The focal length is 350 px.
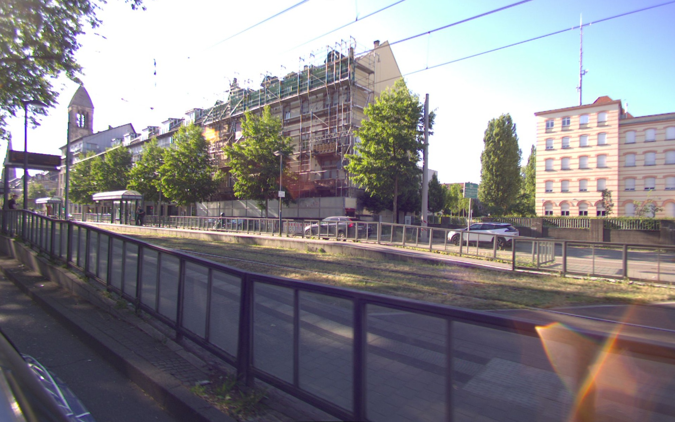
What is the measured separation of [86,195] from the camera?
240ft

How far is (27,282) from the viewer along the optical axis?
290 inches

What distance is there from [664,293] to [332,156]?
30910 mm

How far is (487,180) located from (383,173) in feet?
194

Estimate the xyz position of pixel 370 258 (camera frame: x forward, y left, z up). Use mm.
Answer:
(12421, -1358, -1676)

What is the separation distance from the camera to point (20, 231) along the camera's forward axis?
36.2 ft

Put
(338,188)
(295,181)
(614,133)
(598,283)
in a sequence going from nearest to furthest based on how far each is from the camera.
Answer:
(598,283) → (338,188) → (295,181) → (614,133)

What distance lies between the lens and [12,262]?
32.8 ft

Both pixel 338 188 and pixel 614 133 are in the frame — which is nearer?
pixel 338 188

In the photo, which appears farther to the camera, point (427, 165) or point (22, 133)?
point (427, 165)

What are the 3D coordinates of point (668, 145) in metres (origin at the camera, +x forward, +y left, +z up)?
(56.35, -54.03, 10.06)

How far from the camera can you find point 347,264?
10585 mm

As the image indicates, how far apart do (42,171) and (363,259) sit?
1352 centimetres

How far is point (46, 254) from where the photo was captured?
8.78m

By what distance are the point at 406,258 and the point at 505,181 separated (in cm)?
7103

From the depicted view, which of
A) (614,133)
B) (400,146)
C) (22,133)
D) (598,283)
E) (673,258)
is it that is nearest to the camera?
(598,283)

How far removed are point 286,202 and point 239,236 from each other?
17.6m

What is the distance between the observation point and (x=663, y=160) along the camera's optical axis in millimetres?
56704

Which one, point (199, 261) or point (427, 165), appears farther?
point (427, 165)

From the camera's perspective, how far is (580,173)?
63076 mm

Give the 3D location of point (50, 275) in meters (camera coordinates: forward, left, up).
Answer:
(7.23, 5.81, -1.32)

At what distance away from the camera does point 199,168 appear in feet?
146

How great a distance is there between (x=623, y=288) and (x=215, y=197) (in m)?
49.6
